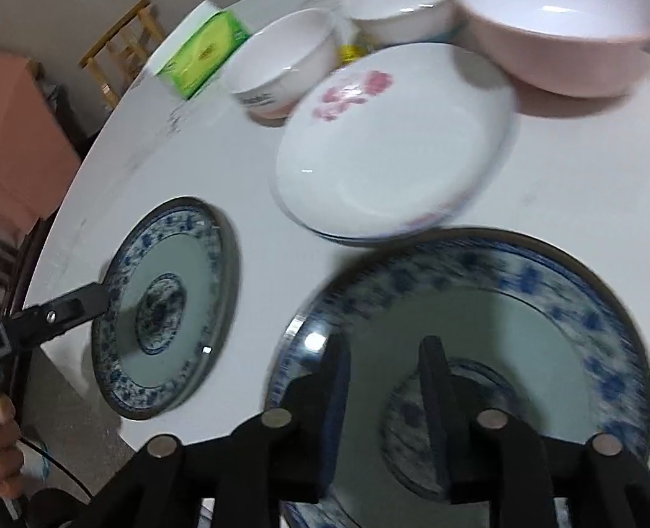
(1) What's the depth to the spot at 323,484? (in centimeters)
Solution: 7.3 centimeters
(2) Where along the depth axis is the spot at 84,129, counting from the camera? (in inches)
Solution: 88.3 inches
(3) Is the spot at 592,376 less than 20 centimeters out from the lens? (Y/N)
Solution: Y
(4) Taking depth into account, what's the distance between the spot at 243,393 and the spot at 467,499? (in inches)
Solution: 7.6 inches
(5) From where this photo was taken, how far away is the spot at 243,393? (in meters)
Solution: 0.238 meters
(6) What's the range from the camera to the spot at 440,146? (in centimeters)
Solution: 23.7 centimeters
